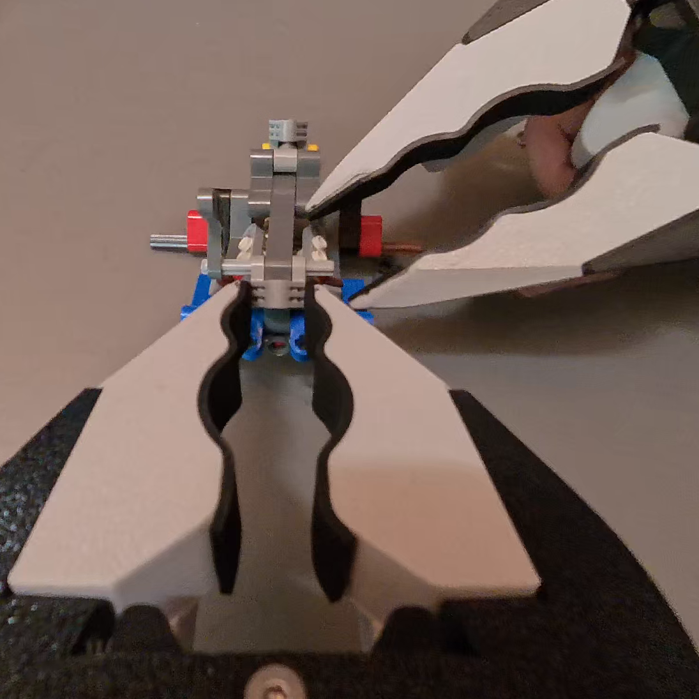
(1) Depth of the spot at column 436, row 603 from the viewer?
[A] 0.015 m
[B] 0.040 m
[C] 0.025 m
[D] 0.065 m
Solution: D
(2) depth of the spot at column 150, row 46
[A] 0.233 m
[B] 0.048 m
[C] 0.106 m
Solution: A
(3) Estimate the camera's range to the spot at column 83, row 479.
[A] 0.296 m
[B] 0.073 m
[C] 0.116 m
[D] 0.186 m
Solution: B
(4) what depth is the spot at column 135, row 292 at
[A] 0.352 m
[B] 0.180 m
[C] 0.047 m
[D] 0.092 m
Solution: B
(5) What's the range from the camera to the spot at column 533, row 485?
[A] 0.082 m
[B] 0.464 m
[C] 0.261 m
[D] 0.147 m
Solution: A
